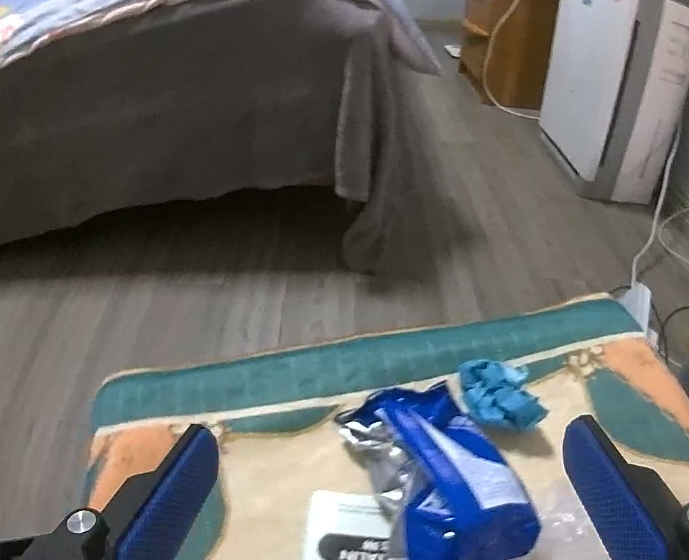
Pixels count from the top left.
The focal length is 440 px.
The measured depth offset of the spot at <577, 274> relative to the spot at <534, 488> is 51.8 cm.
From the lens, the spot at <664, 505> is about 6.1 cm away.
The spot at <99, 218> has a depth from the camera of 99.0 cm.
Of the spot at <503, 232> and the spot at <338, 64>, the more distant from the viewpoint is the spot at <503, 232>.
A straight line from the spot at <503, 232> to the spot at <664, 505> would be 89.1 cm long.
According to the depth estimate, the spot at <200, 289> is 79.2 cm from the camera.
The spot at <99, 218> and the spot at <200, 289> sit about 44.0 cm from each other.
